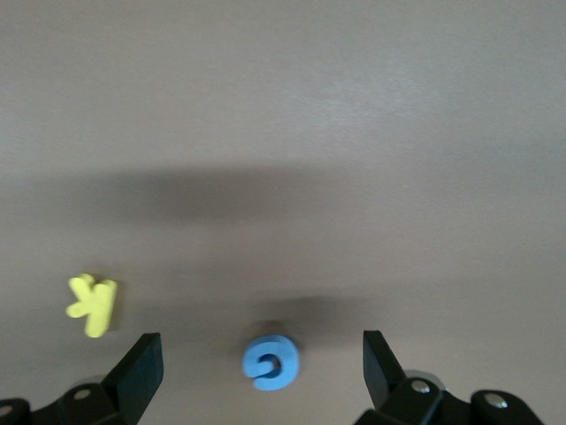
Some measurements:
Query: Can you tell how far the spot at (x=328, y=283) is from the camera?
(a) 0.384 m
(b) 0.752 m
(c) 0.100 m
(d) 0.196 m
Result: (d)
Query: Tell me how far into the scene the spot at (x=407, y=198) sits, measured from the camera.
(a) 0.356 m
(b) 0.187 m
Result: (b)
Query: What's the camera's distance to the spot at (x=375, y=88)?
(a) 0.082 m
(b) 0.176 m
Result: (b)
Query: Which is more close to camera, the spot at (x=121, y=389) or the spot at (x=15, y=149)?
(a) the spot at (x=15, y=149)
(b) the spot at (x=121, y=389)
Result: (b)
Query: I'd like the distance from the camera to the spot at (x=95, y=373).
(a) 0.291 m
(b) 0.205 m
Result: (b)
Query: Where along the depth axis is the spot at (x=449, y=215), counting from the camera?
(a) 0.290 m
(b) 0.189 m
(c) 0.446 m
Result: (b)
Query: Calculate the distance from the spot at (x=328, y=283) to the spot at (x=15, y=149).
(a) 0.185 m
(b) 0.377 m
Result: (a)
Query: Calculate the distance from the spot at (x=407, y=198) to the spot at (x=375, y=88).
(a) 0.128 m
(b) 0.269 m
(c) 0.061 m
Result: (c)
